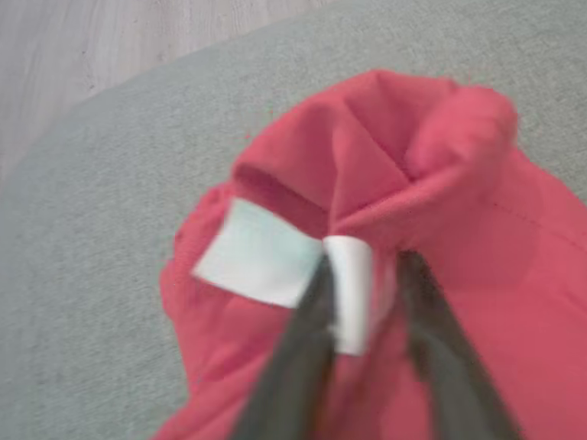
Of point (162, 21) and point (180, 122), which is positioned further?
point (162, 21)

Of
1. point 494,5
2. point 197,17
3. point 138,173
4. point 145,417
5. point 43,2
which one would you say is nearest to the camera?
point 145,417

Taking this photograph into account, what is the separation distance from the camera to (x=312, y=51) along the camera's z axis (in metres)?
0.197

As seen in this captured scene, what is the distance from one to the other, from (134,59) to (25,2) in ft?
1.881

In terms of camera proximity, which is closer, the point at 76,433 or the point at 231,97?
the point at 76,433

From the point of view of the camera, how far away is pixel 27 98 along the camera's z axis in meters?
0.990

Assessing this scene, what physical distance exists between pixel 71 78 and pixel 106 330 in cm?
97.5

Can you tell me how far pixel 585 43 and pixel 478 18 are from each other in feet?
0.163

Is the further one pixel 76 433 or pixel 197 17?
pixel 197 17

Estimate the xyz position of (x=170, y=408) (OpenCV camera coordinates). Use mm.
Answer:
(-43, 68, 141)

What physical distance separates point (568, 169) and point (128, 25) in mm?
1092

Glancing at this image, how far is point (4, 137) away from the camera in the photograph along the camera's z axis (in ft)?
3.126

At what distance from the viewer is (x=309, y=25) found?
0.210 m

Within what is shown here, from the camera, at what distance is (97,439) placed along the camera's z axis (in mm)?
149

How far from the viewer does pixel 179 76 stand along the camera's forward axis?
234 mm

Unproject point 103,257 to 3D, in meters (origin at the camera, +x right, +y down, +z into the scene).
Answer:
(-0.085, 0.017, 0.188)

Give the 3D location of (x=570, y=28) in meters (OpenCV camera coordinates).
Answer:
(0.119, -0.084, 0.142)

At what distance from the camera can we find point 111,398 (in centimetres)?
15.4

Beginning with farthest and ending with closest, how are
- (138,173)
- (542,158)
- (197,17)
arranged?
(197,17) > (138,173) > (542,158)

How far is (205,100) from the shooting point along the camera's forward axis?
0.695 feet

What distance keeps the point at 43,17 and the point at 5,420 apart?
1280 mm

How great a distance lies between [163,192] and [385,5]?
148mm

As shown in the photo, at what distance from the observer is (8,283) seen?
20.9 cm
